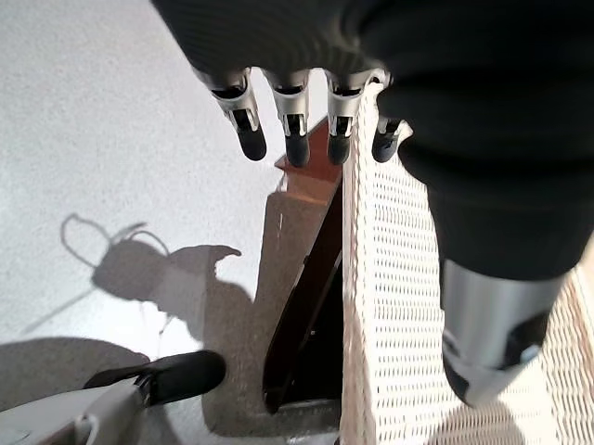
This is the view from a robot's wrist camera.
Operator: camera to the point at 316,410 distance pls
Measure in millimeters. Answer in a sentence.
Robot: The point at 316,410 lies at roughly 598 mm from the camera.
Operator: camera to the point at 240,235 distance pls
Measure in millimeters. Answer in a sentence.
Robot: The point at 240,235 lies at roughly 624 mm from the camera.
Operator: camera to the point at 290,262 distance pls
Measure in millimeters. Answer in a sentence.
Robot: The point at 290,262 lies at roughly 657 mm from the camera.
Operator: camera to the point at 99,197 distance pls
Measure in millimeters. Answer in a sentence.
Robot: The point at 99,197 lies at roughly 538 mm from the camera.
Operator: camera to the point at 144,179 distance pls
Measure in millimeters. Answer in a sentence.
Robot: The point at 144,179 lies at roughly 576 mm from the camera.
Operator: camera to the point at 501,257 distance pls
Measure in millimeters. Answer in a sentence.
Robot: The point at 501,257 lies at roughly 65 mm from the camera.
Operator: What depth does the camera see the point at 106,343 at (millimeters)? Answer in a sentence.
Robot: By my estimate, the point at 106,343 is 489 mm from the camera.
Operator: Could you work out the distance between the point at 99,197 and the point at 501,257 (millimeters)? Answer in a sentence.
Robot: Measured in 3D, the distance from the point at 99,197 to the point at 501,257 is 638 mm.
